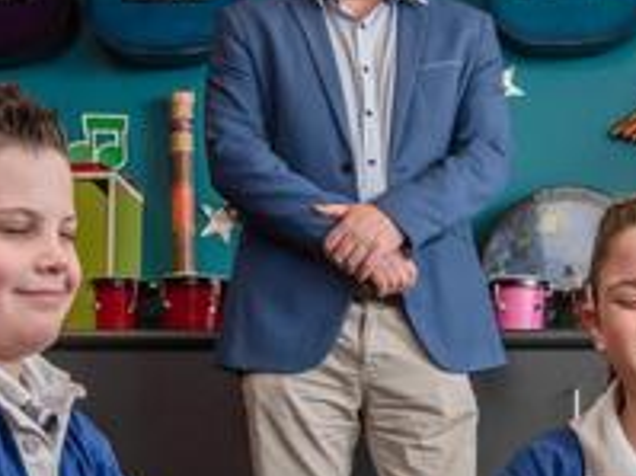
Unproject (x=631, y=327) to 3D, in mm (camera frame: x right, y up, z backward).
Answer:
(370, -106, -2516)

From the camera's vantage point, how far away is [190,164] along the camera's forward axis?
463 centimetres

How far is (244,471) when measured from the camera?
11.8 feet

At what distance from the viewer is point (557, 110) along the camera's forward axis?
4621 mm

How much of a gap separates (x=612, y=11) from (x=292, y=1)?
1060 millimetres

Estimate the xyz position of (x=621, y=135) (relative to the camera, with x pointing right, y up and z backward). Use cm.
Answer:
(65, 22, -458)

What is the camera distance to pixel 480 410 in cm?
361

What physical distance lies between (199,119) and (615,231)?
2172mm

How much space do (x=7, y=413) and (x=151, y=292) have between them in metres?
1.99

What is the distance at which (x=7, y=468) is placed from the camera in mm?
1941

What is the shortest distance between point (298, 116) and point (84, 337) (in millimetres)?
522

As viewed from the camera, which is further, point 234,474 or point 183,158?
point 183,158

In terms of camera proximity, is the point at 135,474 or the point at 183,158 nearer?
the point at 135,474

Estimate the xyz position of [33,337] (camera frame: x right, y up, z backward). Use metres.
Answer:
(-0.27, -0.09, -2.05)

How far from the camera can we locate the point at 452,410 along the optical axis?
11.2ft

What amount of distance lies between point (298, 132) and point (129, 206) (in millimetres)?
1001

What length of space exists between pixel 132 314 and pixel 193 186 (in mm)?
755

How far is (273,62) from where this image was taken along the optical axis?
3.66 m

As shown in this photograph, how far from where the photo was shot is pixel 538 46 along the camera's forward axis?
4.57 m

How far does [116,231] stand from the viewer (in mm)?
4463
